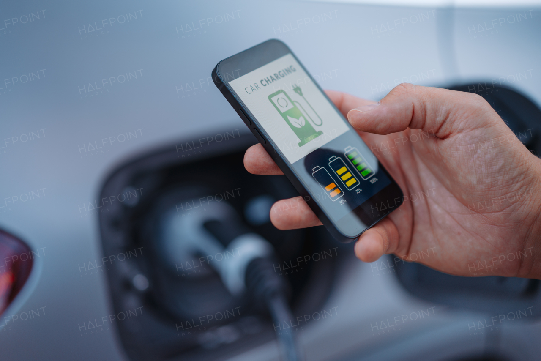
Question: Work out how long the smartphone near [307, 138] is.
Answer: ~5.3 in

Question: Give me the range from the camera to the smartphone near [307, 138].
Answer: ~10.0 in

